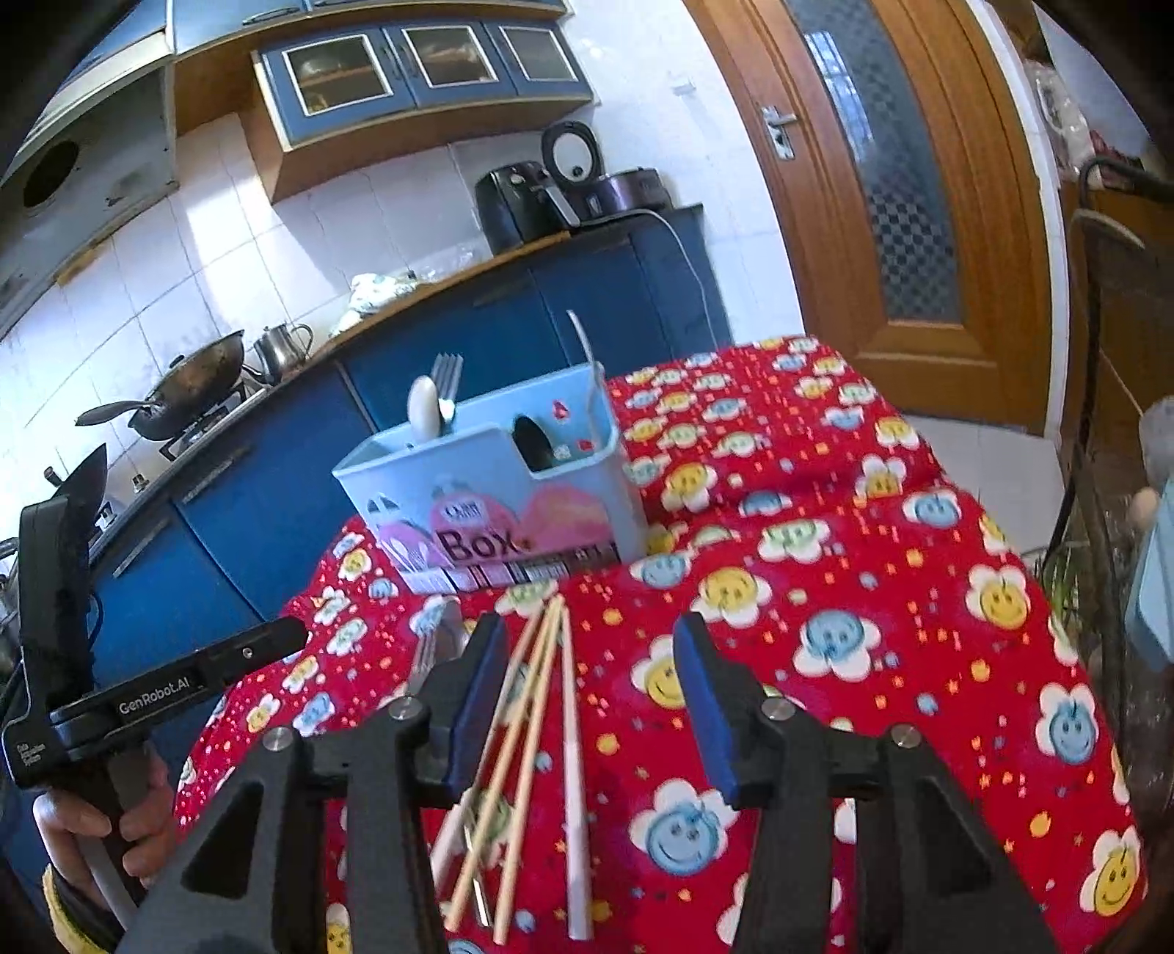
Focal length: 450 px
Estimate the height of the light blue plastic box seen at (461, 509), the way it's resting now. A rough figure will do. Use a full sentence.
As it sits, the light blue plastic box seen at (461, 509) is 11 cm tall.
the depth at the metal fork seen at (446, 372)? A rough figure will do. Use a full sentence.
The camera's distance to the metal fork seen at (446, 372) comes out to 30 cm.
